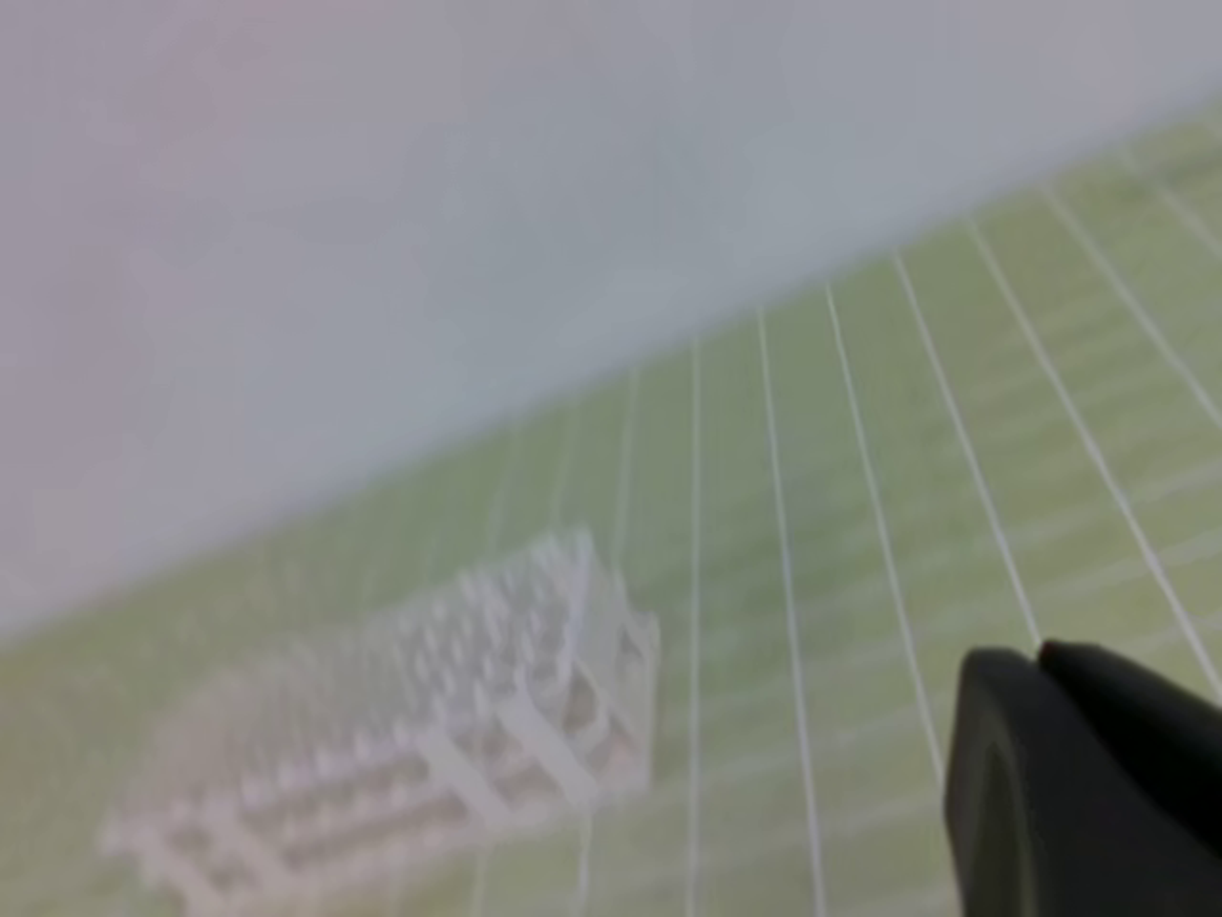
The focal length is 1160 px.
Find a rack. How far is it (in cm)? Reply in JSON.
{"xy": [575, 717], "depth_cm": 46.4}
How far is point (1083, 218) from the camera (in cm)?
66.0
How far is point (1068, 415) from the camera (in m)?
0.524
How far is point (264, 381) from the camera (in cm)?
87.6
